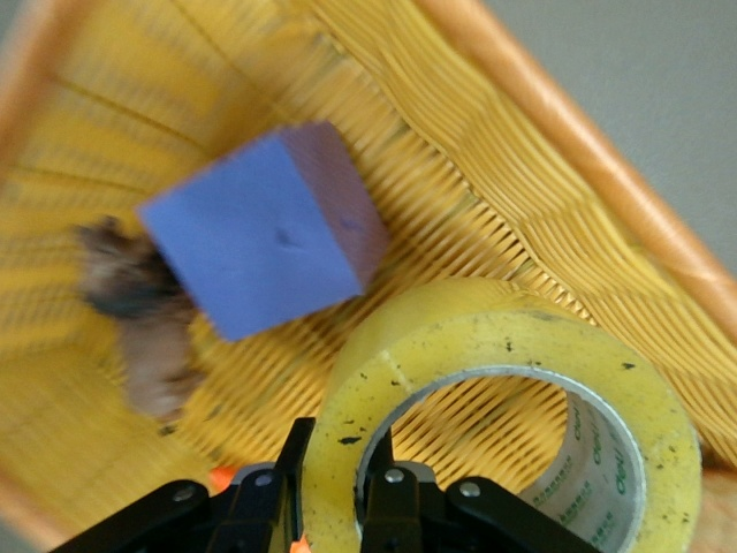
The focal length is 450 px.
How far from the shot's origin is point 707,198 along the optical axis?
0.612 feet

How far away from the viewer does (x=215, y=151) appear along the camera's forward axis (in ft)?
0.676

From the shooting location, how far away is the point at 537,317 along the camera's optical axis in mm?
107

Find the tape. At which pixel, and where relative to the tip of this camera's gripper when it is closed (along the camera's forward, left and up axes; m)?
(507,426), offset (0.061, -0.080, -0.015)

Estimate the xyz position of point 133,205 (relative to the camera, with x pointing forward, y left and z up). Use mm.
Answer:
(208, 112, 34)

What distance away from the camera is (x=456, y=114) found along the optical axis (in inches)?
6.14

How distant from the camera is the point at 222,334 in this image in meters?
0.168

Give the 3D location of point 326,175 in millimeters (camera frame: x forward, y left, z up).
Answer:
(159, 16, 37)

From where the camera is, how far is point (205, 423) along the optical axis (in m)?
0.251

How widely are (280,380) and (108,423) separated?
98 millimetres

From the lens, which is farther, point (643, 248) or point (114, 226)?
point (114, 226)

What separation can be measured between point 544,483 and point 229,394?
162 millimetres

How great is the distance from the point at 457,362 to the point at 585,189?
2.78 inches

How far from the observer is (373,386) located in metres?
0.112

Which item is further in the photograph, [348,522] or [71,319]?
[71,319]

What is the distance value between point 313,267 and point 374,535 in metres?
0.086

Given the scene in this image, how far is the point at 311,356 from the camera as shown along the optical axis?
0.229 m

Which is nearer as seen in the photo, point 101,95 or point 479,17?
point 479,17
